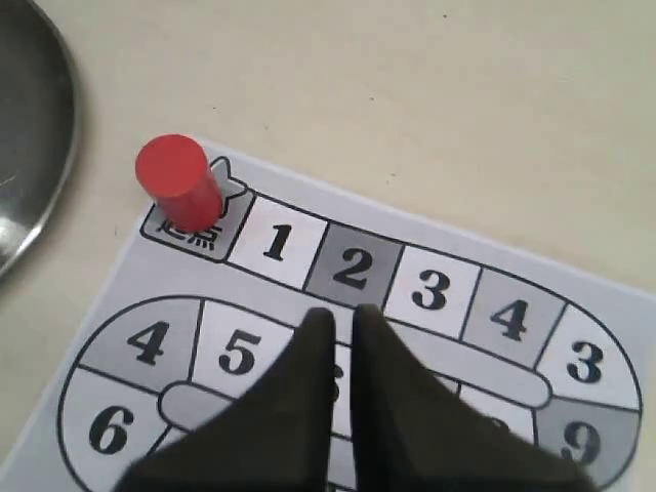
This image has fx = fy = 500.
[request] How far away does the spot at x=537, y=408 sit from the point where this was shot? Tell me briefly.
[reply] Roughly 10.6 in from the viewpoint.
[request] The spot at x=647, y=248 — depth? Tell me briefly.
[reply] 11.9 in from the camera.
[request] What's the distance to the spot at x=49, y=447 from the camera position? Tell me briefly.
[reply] I'd say 9.9 in.
[request] So how far is the spot at x=647, y=248 from the spot at x=537, y=408? Tell me briefly.
[reply] Straight line: 4.7 in.
[request] How far from the camera would you say the spot at x=99, y=213 is? Tell me briefly.
[reply] 11.5 in from the camera.
[request] How far does the camera sit from the spot at x=409, y=221? Tell me briefly.
[reply] That's 11.8 in.
[request] Could you estimate how far the spot at x=464, y=345 is from the camera? Tell me briefly.
[reply] Its depth is about 10.9 in.
[request] Could you estimate how far the spot at x=355, y=231 is from the camera? Tell me briefly.
[reply] Depth: 11.7 in.
